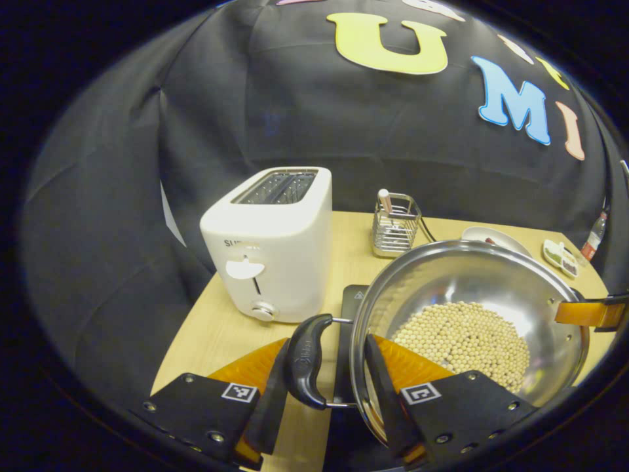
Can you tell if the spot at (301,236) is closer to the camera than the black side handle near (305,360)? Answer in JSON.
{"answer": false}
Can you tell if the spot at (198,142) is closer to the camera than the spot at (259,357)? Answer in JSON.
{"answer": false}
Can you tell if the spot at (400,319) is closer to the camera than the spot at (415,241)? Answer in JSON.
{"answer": true}
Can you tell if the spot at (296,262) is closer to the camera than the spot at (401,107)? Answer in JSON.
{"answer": true}
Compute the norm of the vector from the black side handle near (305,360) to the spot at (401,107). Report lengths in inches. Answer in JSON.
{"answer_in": 24}
